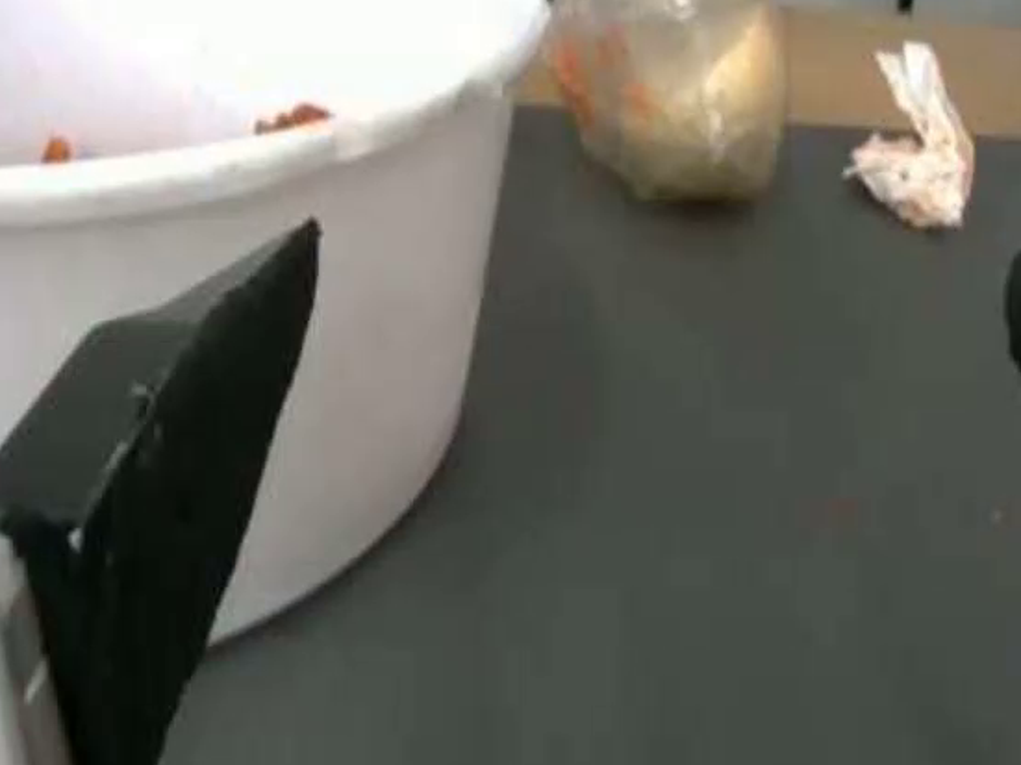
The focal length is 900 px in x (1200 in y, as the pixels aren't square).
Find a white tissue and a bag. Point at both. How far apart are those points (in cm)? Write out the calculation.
White tissue: pixel (916, 171), depth ≈ 40.1 cm
Bag: pixel (662, 41), depth ≈ 35.8 cm
Offset in the image plane ≈ 12.2 cm
Depth offset = 40.1 - 35.8 = 4.3 cm
Straight-line distance = √(offset in the image plane² + depth offset²) = √(12.2² + 4.3²) = 12.9 cm
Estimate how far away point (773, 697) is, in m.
0.192
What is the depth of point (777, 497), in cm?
24.3
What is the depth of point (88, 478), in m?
0.077
